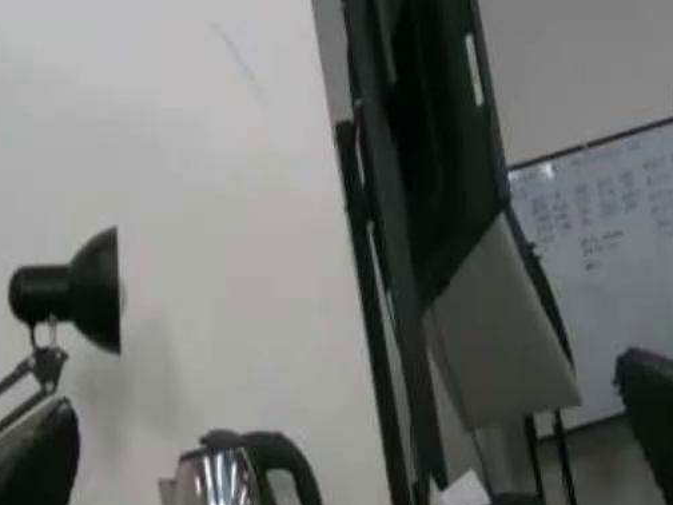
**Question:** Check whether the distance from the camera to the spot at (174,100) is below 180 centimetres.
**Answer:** yep

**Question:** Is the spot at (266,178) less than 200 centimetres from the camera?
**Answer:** yep

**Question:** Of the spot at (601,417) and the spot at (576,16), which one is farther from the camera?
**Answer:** the spot at (576,16)

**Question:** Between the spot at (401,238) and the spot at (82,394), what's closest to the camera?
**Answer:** the spot at (82,394)

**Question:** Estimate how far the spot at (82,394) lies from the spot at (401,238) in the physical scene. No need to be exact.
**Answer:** 54 centimetres

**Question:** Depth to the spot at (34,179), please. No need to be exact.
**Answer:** 98 centimetres

